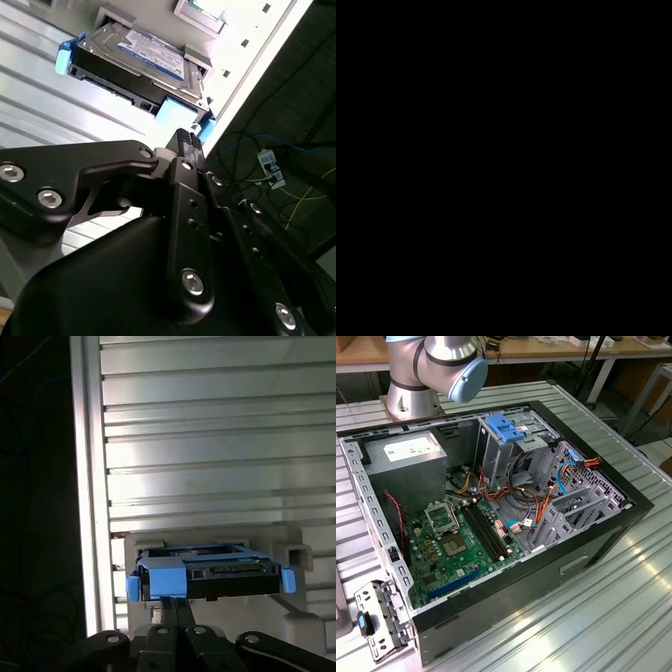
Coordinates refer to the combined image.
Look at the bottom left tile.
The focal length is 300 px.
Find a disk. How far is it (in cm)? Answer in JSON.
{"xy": [214, 573], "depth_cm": 21.4}
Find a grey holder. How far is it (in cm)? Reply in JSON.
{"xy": [295, 557], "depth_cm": 34.2}
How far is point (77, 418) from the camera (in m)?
0.371
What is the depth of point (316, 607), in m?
0.366
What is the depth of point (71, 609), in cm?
118.3
